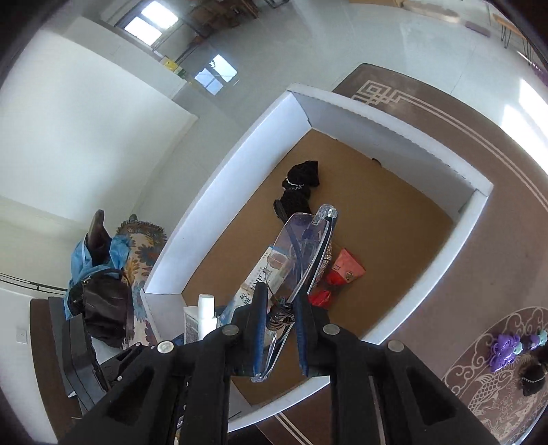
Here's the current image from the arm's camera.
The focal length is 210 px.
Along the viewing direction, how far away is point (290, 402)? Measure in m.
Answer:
approx. 0.175 m
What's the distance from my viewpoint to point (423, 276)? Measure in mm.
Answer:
approx. 149 mm
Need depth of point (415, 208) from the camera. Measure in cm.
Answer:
approx. 24.6 cm
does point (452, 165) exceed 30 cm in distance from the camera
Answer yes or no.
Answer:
no
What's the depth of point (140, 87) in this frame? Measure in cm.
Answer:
approx. 109.7 cm
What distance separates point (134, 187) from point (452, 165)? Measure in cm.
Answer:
approx. 223.5 cm
